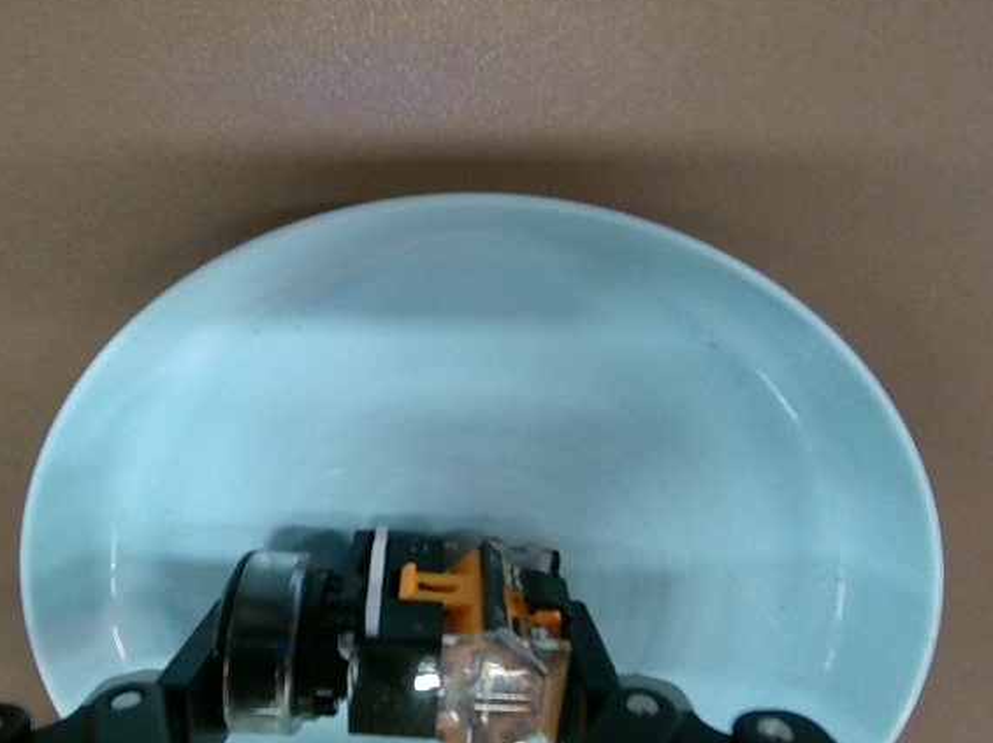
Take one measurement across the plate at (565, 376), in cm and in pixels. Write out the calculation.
Actual span: about 16.4 cm
Edge pixels: (48, 437), (932, 499)
Span in pixels = sqrt((932 - 48)^2 + (499 - 437)^2) = 886 px
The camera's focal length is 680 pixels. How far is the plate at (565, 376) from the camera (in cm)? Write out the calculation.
Depth = focal length * actual span / span in pixels = 680 * 16.4 / 886 = 12.6 cm
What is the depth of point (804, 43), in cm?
11.7
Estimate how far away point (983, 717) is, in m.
0.166
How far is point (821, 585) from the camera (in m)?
0.146
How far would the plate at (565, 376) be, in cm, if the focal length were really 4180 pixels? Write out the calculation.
Depth = focal length * actual span / span in pixels = 4180 * 16.4 / 886 = 77.4 cm
